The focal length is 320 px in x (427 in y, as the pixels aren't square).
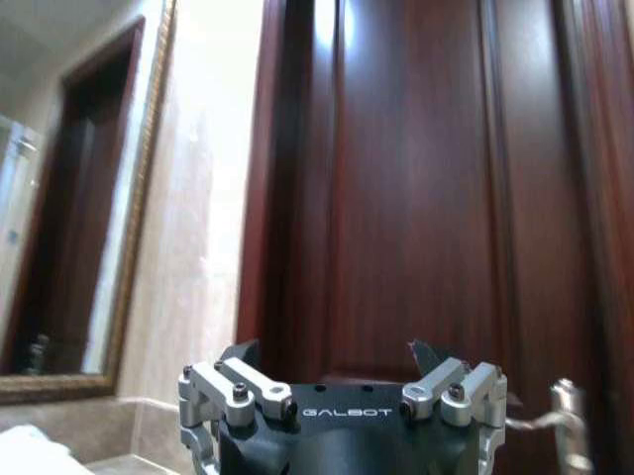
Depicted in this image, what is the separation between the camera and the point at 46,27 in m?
1.677

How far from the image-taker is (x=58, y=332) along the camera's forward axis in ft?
4.747

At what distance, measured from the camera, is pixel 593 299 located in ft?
1.611

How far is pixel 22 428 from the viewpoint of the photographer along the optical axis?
68.1 cm

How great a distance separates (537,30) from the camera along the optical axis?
25.12 inches

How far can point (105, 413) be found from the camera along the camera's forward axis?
0.844 m

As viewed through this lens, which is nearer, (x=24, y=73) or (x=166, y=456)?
(x=166, y=456)

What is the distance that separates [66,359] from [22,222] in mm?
674

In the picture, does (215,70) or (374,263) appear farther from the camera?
(215,70)

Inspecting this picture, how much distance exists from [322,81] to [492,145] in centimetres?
48.8

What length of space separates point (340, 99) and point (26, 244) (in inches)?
64.08

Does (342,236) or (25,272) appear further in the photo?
(25,272)

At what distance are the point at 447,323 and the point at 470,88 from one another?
384mm

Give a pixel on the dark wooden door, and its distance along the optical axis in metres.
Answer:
[426, 199], 0.705 metres

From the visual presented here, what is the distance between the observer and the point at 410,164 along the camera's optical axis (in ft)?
2.434

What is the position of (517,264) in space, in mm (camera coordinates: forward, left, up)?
(583, -361, -30)

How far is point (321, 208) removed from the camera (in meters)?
0.851

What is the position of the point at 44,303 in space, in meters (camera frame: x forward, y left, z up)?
(1.536, 1.316, -0.217)
